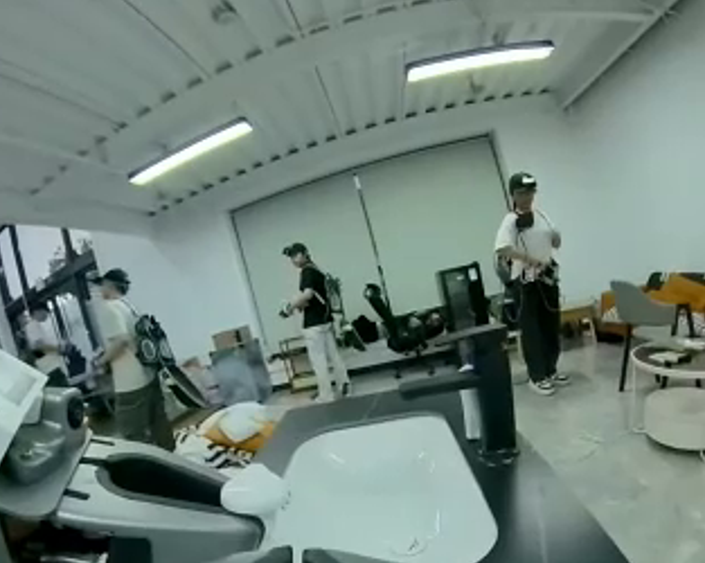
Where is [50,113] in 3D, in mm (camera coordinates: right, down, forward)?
(-2164, -1454, 2013)

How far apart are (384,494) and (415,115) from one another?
15.767 feet

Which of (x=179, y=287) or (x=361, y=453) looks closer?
(x=361, y=453)

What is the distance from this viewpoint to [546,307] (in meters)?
2.641

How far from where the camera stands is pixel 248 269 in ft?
15.736

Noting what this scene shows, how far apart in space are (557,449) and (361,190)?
382.8 cm

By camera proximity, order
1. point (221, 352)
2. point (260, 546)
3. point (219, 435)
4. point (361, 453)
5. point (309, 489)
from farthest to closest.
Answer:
point (221, 352) → point (219, 435) → point (361, 453) → point (309, 489) → point (260, 546)

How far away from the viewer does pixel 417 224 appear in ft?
15.217

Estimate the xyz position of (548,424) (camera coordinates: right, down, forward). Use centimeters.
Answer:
(134.5, 87.1, 202.5)

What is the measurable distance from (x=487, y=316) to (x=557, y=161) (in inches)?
97.38

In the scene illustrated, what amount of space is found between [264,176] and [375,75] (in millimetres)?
2023

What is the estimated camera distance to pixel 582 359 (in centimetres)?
313.2

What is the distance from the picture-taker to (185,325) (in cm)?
467.2

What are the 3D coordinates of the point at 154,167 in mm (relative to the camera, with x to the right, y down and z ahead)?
(-1757, -1140, 2888)

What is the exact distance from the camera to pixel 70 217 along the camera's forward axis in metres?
3.310

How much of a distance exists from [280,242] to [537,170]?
11.501ft

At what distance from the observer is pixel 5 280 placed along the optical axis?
3.940 metres

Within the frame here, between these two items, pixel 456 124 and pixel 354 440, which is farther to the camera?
pixel 456 124

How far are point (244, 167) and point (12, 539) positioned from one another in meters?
4.961

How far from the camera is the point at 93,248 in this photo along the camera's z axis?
4.757 m

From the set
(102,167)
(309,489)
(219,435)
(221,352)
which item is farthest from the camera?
(221,352)

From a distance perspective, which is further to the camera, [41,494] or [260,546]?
[260,546]

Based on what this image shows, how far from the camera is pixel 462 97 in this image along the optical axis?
168.66 inches
